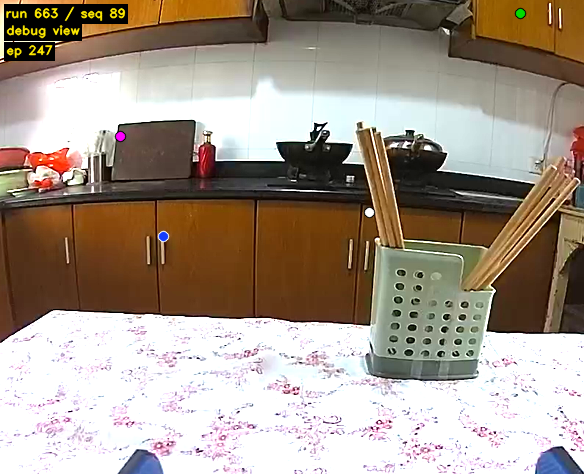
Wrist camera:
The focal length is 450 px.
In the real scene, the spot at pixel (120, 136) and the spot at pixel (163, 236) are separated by 80 cm, point to point.
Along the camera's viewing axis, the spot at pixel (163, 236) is 167 cm out.
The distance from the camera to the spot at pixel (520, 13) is 163 cm.
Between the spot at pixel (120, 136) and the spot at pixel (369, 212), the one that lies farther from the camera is the spot at pixel (120, 136).
